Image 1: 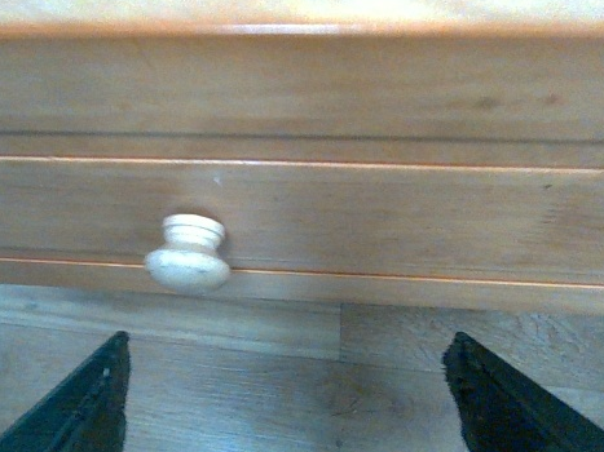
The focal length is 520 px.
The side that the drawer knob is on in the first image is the left.
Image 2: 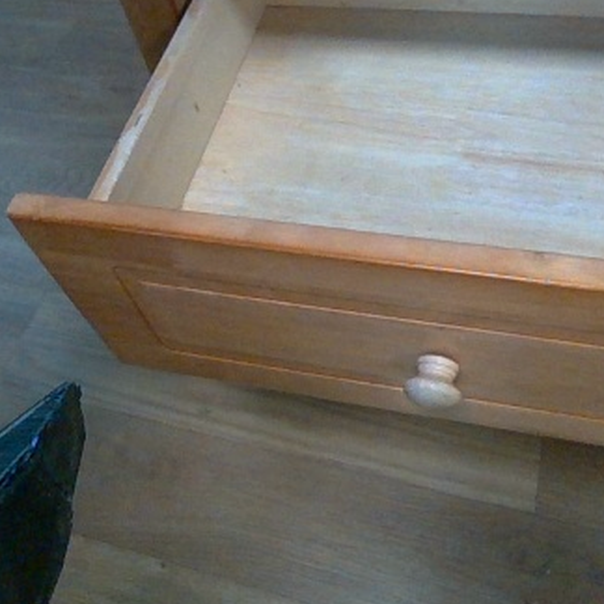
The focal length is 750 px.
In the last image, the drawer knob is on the right.
